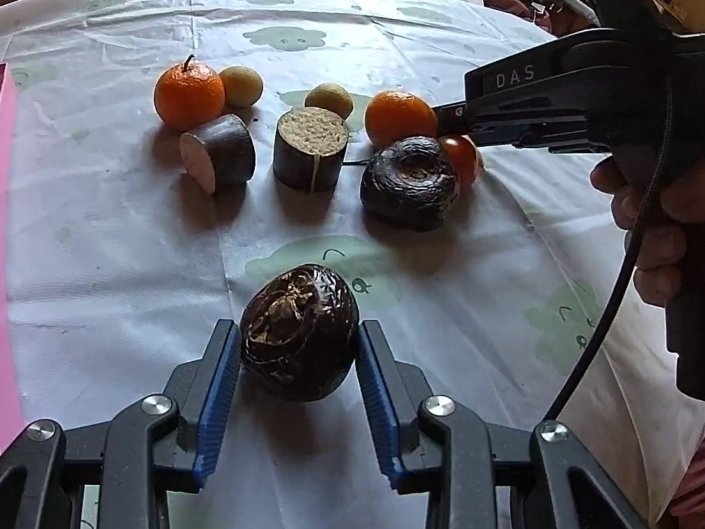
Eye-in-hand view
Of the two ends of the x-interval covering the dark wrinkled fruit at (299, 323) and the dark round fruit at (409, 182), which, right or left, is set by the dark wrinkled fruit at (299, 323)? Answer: left
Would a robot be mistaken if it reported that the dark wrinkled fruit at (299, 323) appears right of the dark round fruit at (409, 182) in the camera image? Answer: yes
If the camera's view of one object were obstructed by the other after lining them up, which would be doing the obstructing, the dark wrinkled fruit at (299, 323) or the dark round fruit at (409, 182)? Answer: the dark wrinkled fruit
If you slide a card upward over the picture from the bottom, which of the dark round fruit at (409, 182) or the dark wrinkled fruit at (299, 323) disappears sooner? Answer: the dark wrinkled fruit
